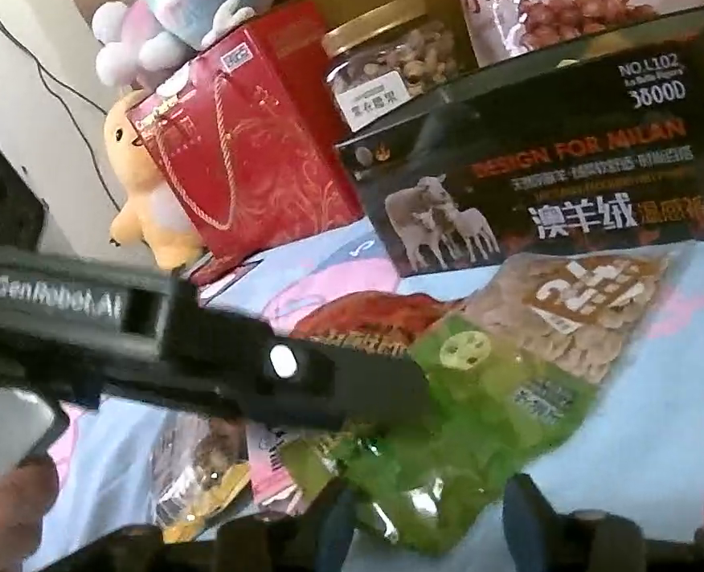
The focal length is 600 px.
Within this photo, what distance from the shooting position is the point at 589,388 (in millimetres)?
172

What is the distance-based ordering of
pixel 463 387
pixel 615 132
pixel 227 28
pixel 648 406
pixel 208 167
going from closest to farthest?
pixel 648 406, pixel 463 387, pixel 615 132, pixel 227 28, pixel 208 167

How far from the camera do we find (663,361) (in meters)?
0.168

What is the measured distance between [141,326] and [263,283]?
0.343 metres

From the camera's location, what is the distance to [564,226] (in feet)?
0.832

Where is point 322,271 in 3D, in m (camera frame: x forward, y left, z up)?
(0.421, 0.021, 0.011)

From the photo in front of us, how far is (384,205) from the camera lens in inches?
12.39

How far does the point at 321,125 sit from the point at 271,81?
0.187 ft

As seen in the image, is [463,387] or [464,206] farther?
[464,206]

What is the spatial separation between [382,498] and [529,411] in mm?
51

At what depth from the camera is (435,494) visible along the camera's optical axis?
0.155m

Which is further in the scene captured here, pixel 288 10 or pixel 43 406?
pixel 288 10

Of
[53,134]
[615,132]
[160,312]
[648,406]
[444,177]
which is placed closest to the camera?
[160,312]

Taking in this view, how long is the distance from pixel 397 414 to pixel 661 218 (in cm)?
14.3

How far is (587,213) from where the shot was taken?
0.242 metres

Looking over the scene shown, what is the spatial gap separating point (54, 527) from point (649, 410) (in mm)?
317

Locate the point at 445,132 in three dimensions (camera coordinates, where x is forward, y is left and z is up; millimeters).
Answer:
(266, -41, 71)

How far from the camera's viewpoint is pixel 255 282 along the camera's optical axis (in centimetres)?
48.9

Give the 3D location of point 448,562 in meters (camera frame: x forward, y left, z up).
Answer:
(0.149, -0.025, -0.075)

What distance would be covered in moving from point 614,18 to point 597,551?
35.8cm

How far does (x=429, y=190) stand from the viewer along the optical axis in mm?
290

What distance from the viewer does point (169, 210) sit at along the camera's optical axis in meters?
0.655
